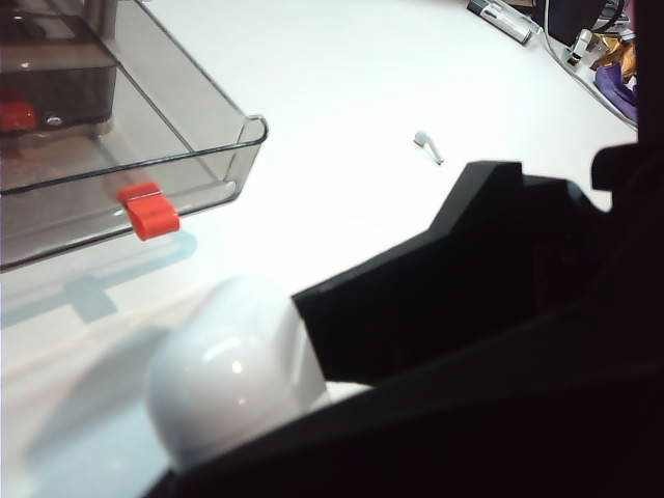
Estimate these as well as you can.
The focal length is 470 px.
Between the spot at pixel 467,191 and the spot at pixel 337,155, how much farther out is the latter (cm)?
Answer:
I'd say 29.3 cm.
Between the spot at pixel 543,285 and the spot at pixel 411,104, how much farther out is the latter (cm)?
Answer:
I'd say 42.8 cm.
Between the spot at pixel 31,159 and the spot at pixel 370,201, how much farther out is the latter (cm)?
Answer:
I'd say 11.3 cm.
